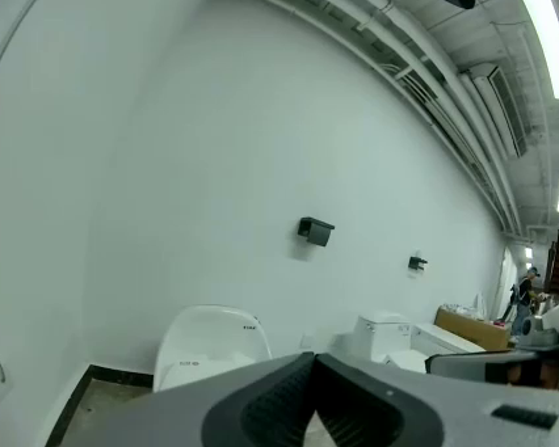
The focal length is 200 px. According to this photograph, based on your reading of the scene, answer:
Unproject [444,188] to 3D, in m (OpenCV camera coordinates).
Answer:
(1.765, -0.466, 1.738)

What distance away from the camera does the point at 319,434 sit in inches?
25.26

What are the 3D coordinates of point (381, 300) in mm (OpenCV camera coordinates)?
(796, 601, 1342)

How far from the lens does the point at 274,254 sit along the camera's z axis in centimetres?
107.0

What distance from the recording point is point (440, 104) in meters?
1.465

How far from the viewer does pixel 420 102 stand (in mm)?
1562

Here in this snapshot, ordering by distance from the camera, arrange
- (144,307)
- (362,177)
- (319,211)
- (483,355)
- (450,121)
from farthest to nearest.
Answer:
(450,121) > (362,177) > (319,211) > (144,307) > (483,355)

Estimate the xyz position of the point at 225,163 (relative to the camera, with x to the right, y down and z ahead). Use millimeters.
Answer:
(-275, -305, 1007)

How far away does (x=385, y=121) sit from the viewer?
1422 mm

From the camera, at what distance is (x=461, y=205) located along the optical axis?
1.910 m

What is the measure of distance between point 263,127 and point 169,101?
50.0cm

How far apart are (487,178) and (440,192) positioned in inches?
56.91

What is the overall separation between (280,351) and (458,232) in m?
2.477

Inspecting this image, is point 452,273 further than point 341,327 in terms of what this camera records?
Yes

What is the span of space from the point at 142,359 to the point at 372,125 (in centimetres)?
208.7

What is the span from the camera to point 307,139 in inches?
46.09

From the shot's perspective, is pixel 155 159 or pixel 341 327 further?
pixel 341 327

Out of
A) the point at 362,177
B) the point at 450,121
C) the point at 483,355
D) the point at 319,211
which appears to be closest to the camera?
the point at 483,355

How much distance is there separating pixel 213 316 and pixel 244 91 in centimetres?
113.8

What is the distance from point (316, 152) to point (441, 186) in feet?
5.176

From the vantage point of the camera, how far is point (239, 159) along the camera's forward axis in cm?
103.1

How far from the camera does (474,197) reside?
2122 millimetres

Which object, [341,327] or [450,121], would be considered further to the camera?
[450,121]
